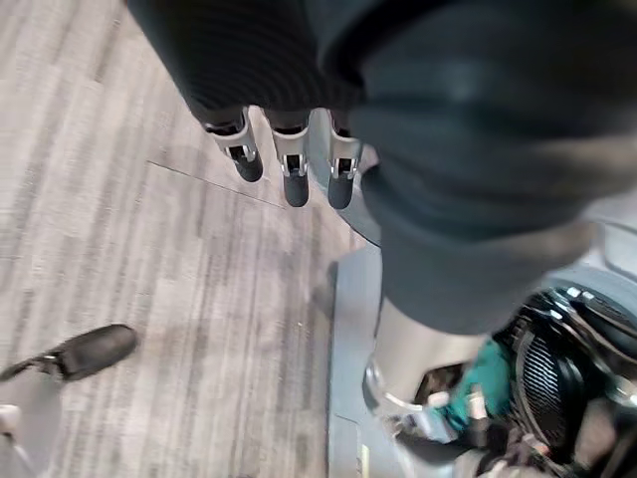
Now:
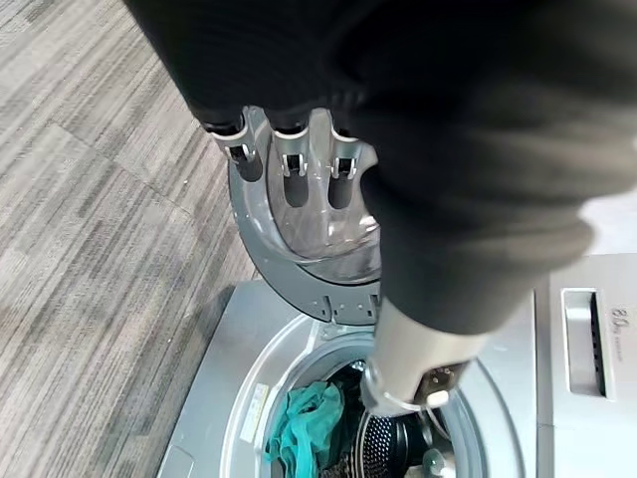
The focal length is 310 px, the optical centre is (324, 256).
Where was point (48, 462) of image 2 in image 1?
[242, 444]
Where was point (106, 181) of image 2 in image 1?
[206, 200]
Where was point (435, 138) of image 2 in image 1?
on the gripper
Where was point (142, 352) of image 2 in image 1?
[282, 338]
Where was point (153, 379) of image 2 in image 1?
[298, 360]
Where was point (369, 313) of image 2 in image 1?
hidden
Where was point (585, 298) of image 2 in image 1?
out of view
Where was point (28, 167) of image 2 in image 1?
[147, 208]
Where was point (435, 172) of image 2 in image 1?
on the gripper
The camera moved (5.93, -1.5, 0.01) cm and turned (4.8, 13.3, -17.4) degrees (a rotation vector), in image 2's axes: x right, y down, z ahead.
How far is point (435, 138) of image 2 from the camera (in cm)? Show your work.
Same point in image 1: it moves with the camera, so can't triangulate
Depth by eye: about 5.7 cm
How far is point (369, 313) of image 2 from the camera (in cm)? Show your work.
Same point in image 1: hidden, so can't triangulate
Depth by eye: about 47.0 cm
